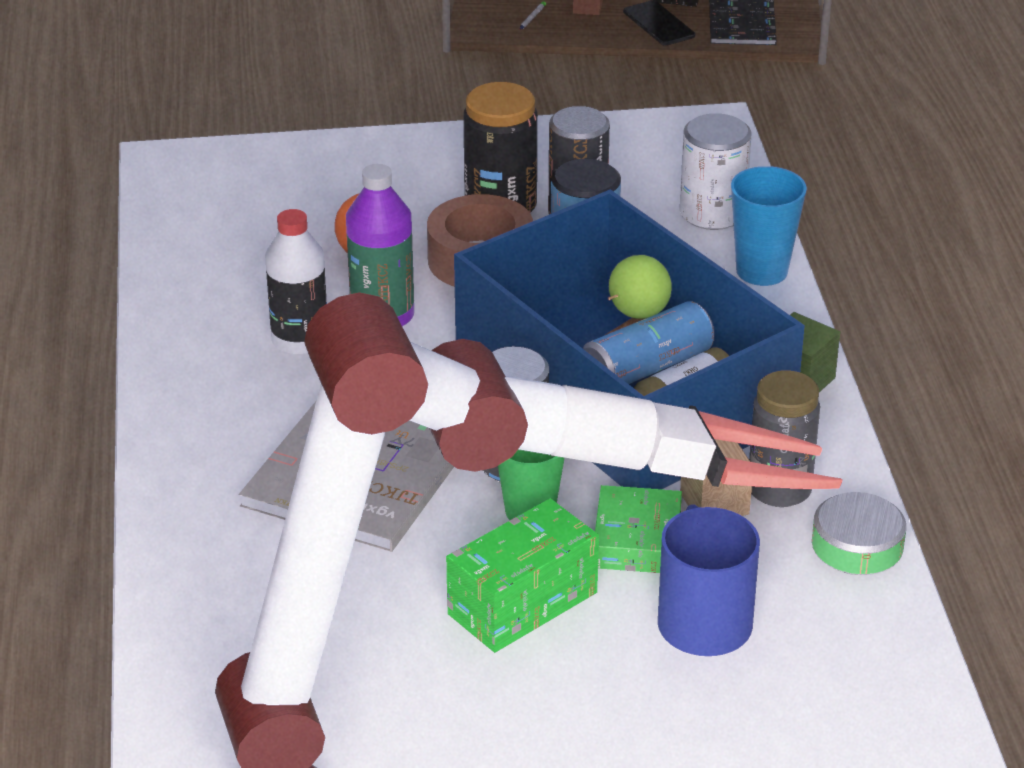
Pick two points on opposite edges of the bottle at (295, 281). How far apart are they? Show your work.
True size ≈ 5.9 cm
Edges: (267, 283), (324, 279)
Size in pixels = sqrt((324 - 267)^2 + (283 - 279)^2) = 57 px
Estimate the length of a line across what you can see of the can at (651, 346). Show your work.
True size ≈ 5.2 cm
Edges: (641, 320), (661, 369)
Size in pixels = sqrt((661 - 641)^2 + (369 - 320)^2) = 53 px
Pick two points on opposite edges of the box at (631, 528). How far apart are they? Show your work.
True size ≈ 6.1 cm
Edges: (596, 526), (662, 531)
Size in pixels = sqrt((662 - 596)^2 + (531 - 526)^2) = 66 px
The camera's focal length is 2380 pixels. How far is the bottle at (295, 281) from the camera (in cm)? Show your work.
Depth = focal length * true size / size in pixels = 2380 * 5.9 / 57 = 246.4 cm
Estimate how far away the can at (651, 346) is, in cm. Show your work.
Depth = focal length * true size / size in pixels = 2380 * 5.2 / 53 = 233.5 cm
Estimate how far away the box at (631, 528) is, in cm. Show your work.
Depth = focal length * true size / size in pixels = 2380 * 6.1 / 66 = 220.0 cm
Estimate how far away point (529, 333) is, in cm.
231.8
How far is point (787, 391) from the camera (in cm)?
219.7
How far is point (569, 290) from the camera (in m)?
2.51
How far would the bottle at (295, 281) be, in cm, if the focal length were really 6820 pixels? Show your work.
Depth = focal length * true size / size in pixels = 6820 * 5.9 / 57 = 705.9 cm
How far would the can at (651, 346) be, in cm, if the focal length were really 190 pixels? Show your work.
Depth = focal length * true size / size in pixels = 190 * 5.2 / 53 = 18.6 cm
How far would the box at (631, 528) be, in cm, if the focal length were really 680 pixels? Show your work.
Depth = focal length * true size / size in pixels = 680 * 6.1 / 66 = 62.8 cm
